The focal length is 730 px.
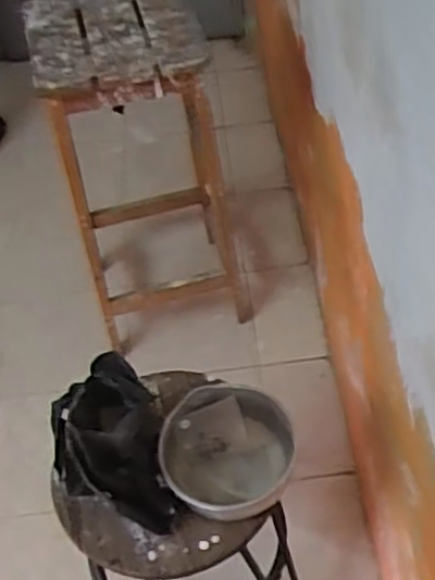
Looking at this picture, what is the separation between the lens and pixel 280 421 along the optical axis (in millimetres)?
1055

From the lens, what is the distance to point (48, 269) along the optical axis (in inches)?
77.32

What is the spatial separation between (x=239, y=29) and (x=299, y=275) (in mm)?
1143

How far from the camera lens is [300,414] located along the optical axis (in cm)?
165.2

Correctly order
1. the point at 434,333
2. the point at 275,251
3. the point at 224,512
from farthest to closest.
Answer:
the point at 275,251 > the point at 224,512 > the point at 434,333

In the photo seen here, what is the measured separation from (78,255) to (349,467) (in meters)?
0.928

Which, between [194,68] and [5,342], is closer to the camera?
[194,68]

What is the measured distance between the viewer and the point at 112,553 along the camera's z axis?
0.983 m

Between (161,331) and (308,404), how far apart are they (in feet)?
1.381

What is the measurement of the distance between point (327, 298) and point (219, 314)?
0.274 m

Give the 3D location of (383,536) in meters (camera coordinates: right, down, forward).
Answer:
(0.302, 0.448, 1.288)

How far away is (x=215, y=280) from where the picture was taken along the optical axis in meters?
1.828

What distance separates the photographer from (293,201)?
6.587ft

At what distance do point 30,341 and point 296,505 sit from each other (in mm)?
778

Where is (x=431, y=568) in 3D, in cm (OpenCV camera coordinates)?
(29.0, 37.8, 95.2)

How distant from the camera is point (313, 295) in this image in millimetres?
1912

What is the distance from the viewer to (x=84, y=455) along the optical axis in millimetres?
842

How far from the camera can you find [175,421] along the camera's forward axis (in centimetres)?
104.9

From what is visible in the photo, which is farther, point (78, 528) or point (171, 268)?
point (171, 268)

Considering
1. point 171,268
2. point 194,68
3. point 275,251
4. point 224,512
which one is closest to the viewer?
point 224,512

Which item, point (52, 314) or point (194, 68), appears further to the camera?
point (52, 314)

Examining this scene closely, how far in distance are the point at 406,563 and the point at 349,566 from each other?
0.288 metres

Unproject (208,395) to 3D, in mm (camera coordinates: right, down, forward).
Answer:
(-14, 156, 1073)
